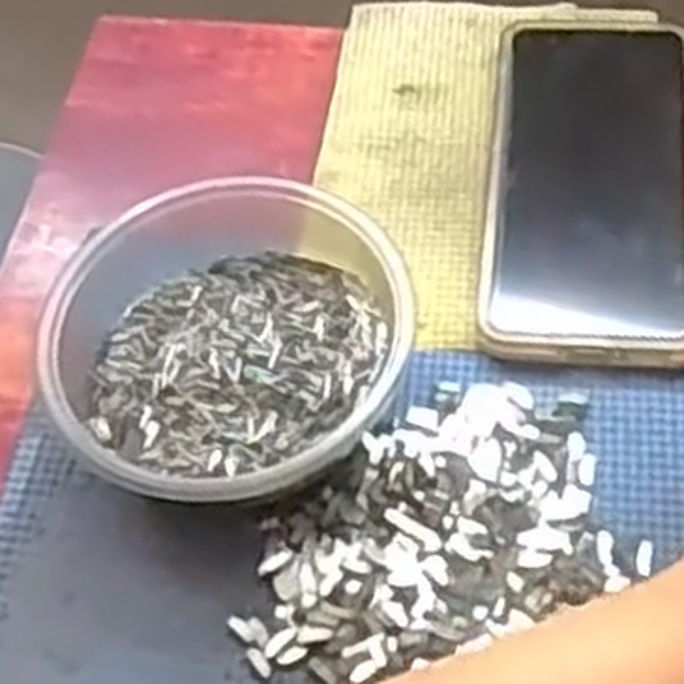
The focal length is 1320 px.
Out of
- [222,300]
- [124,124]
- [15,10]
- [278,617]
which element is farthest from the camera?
[15,10]

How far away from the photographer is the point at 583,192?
466 mm

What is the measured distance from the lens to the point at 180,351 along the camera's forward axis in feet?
1.431

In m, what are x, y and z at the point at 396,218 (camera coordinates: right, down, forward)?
(0.020, -0.046, 0.490)

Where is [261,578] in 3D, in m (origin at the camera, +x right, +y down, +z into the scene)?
(-0.024, 0.071, 0.414)

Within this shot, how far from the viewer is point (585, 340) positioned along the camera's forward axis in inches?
17.44

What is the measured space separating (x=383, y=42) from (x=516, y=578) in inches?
9.67

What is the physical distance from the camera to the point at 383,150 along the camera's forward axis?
0.511 meters

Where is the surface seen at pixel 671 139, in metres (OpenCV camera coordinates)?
(0.122, -0.074, 0.476)

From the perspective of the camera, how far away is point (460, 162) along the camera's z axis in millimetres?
499

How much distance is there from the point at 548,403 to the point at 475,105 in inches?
5.41

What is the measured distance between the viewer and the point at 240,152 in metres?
0.526

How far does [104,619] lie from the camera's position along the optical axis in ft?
1.369

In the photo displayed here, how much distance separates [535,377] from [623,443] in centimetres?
3.8

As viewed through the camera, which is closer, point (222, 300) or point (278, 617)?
point (278, 617)

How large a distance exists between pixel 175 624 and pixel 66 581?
1.57 inches

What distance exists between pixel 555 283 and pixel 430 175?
0.255ft

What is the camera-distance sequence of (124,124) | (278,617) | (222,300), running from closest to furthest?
(278,617) → (222,300) → (124,124)

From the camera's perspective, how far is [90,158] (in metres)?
0.533

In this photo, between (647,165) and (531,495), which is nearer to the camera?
(531,495)

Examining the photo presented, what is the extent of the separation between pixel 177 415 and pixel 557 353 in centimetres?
12.7

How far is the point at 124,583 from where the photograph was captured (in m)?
0.422
